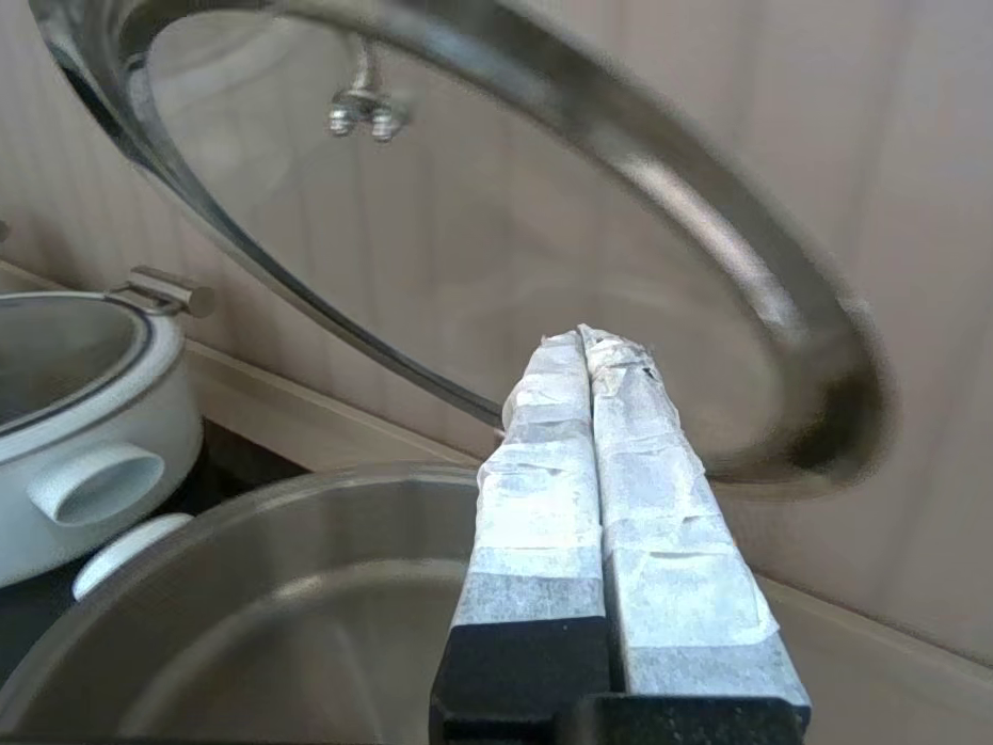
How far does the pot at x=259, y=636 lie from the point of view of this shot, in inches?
Depth: 15.9 inches.
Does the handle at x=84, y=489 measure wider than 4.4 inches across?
No
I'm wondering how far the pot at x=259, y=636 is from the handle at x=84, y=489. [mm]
I'd say 204 millimetres.
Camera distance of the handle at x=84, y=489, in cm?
I'd estimate 49.5 centimetres.
